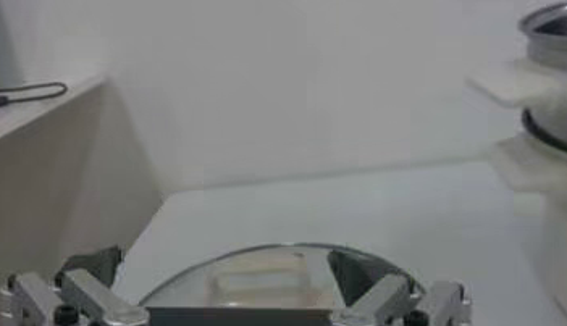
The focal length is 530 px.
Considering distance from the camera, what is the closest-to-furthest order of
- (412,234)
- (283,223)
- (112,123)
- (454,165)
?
(412,234) < (283,223) < (454,165) < (112,123)

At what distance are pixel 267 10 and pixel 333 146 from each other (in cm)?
21.0

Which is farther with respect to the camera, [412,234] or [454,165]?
[454,165]

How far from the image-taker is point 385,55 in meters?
0.725

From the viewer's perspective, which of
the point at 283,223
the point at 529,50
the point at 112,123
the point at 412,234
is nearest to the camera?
the point at 529,50

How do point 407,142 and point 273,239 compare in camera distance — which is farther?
point 407,142

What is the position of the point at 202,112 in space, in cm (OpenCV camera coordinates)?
(-12.2, -7.6, 78.6)

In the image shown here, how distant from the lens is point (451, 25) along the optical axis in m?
0.703

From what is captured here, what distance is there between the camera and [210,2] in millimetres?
739

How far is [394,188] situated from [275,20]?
10.79 inches

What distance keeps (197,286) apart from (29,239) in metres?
0.516

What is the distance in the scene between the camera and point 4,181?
878mm

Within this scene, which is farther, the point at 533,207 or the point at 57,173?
the point at 57,173

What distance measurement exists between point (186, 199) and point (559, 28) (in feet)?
1.713

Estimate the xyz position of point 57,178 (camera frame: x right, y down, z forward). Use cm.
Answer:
(-38.2, 2.7, 85.9)

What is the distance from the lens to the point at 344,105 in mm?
751

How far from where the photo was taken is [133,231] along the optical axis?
0.864 meters

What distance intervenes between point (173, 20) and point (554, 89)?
1.815ft

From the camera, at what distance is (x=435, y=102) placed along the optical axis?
0.733 meters

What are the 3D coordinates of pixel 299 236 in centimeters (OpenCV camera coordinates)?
(1.6, 8.3, 61.8)

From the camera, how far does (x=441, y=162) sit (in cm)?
75.1

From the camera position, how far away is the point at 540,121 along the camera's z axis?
0.385m

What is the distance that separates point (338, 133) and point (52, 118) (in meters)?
0.458
